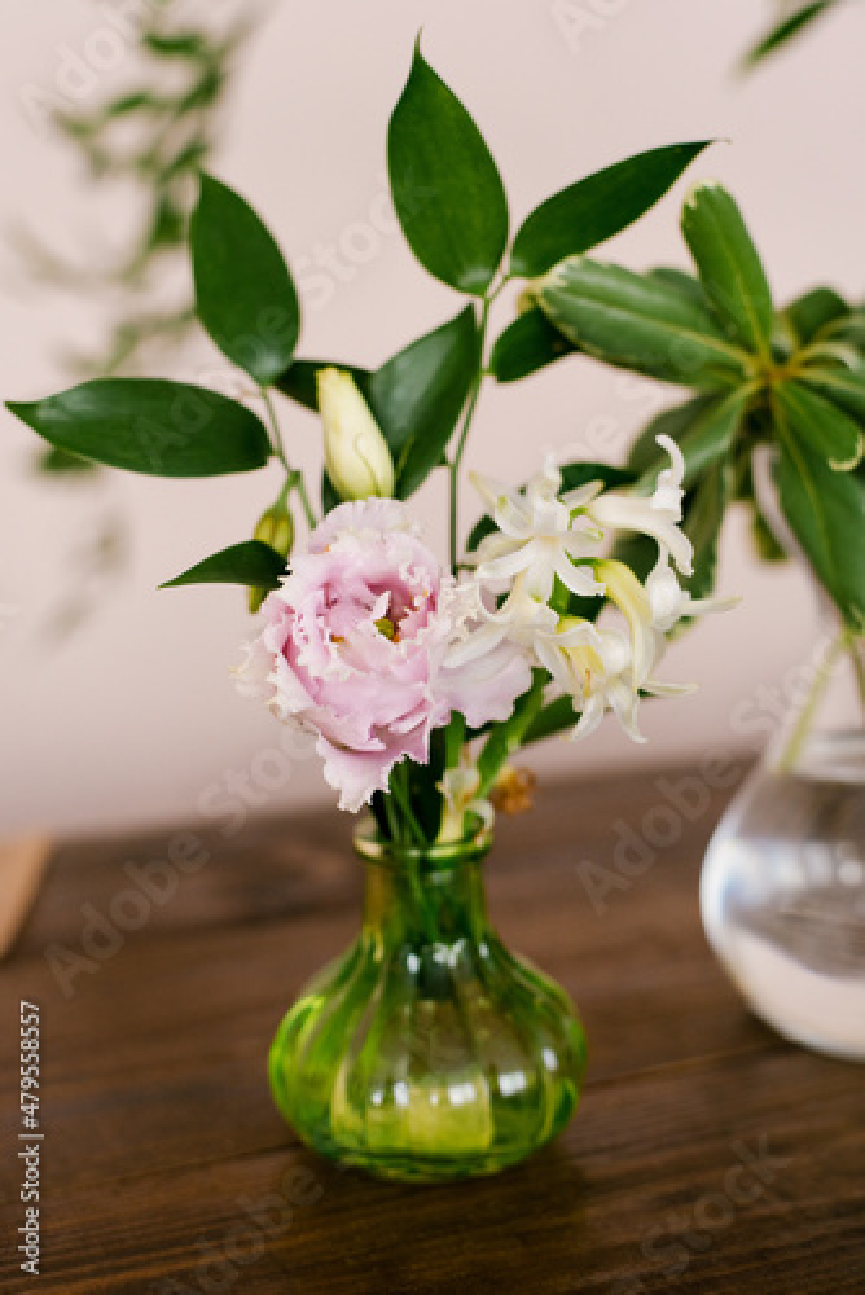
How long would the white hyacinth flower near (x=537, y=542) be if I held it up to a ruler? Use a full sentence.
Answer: Based on the photo, the length of the white hyacinth flower near (x=537, y=542) is estimated at 4.1 centimeters.
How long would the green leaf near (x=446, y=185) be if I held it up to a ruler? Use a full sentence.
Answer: Based on the photo, the length of the green leaf near (x=446, y=185) is estimated at 7.0 centimeters.
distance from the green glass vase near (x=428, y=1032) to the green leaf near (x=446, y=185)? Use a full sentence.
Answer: The green glass vase near (x=428, y=1032) and the green leaf near (x=446, y=185) sit about 24.1 centimeters from each other.
